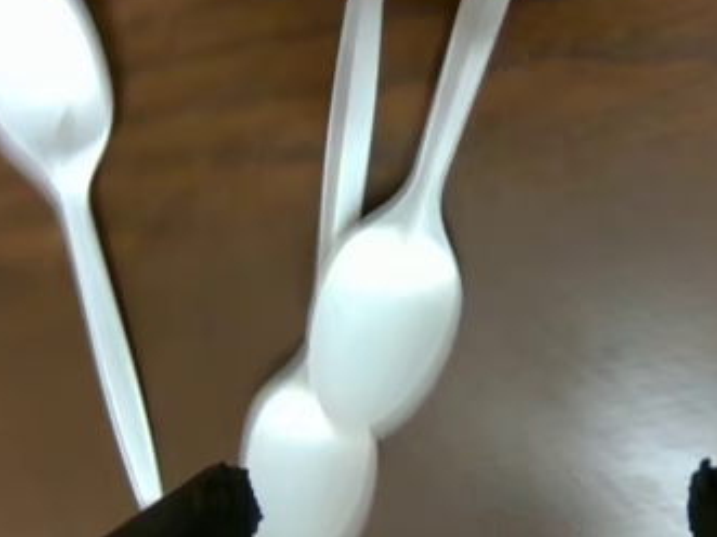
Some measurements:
In the wrist camera view, aligning the jaws with the white spoon at (29,50) takes a move of 10.7 centimeters left and 4.2 centimeters up.
The white spoon at (29,50) lies ahead of the gripper tips, along the gripper axis, by 10.6 centimeters.
